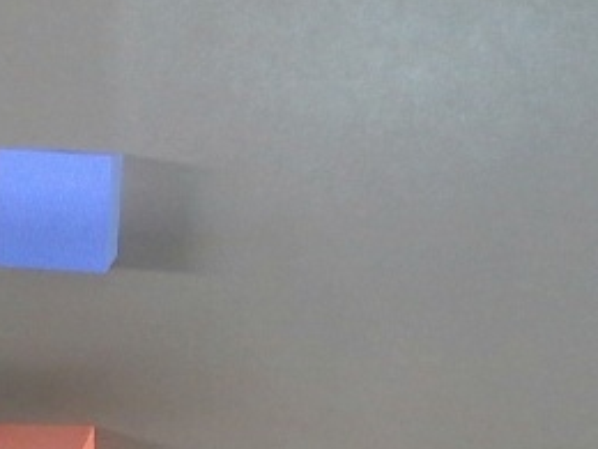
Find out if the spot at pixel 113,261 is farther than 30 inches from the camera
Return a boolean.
False
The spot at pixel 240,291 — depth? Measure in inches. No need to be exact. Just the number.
20
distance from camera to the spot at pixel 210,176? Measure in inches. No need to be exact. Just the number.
20
